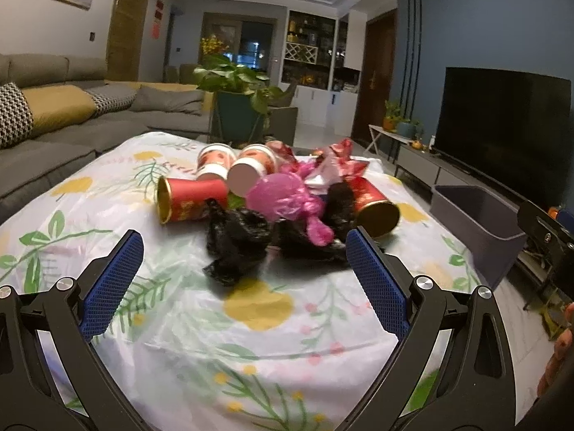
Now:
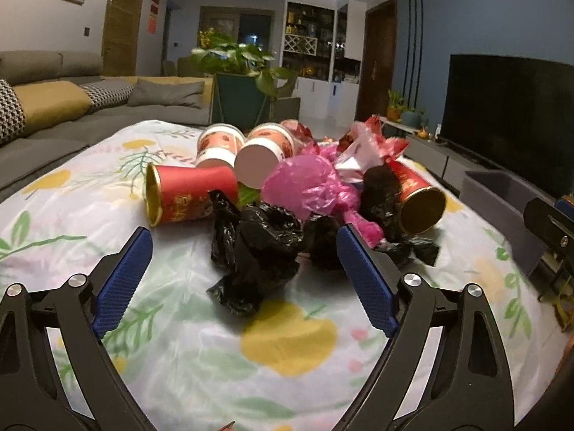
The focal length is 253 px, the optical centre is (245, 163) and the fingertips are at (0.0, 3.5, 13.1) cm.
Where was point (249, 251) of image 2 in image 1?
[232, 241]
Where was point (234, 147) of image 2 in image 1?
[228, 163]
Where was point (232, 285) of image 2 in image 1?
[219, 265]
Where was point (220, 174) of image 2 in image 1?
[215, 186]
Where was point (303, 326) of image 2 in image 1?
[269, 297]
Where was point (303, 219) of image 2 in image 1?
[272, 221]
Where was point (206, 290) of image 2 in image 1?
[202, 268]
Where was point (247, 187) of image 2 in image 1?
[236, 196]
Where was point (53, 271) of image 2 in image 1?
[89, 255]
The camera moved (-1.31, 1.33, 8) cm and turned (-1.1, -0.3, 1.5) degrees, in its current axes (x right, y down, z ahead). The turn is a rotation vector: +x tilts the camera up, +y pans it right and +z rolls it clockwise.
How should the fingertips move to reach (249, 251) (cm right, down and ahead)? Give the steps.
Match in image 1: (232, 241)
Lens distortion: small
Without the rotation = (232, 241) rotated by (1.1, 0.3, -1.5) degrees = (235, 236)
Parallax in y = 236 - 251 = -15 px
Pixels from centre = 236 - 163 = 73 px
Depth = (focal length * move down - pixels from centre * move ahead) / parallax = (253 * 1.33 - 73 * 8) / (-15) = (336.49 - 584) / (-15) = -247.51 / (-15) = 16.5 cm
Right of the camera ~ 0.3 cm
Down from the camera ~ 6.0 cm
From the fingertips = (right, down, depth) - fingertips = (0.3, 6.0, 16.5) - (0.0, 3.5, 13.1) = (0.3, 2.5, 3.4) cm
Would the fingertips close on that exact spot? no
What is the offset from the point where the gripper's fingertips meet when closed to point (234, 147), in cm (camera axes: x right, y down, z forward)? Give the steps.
Match in image 1: (228, 163)
Lens distortion: too large to triangulate
Depth ~ 31.2 cm
Right of the camera = (x - centre x) * depth / focal length = (234 - 245) * 31.2 / 253 = -1.4 cm
Down from the camera = (y - centre y) * depth / focal length = (147 - 163) * 31.2 / 253 = -2.0 cm
From the fingertips = (right, down, depth) - fingertips = (-1.4, -2.0, 31.2) - (0.0, 3.5, 13.1) = (-1.4, -5.5, 18.1) cm
Would the fingertips close on that exact spot? no
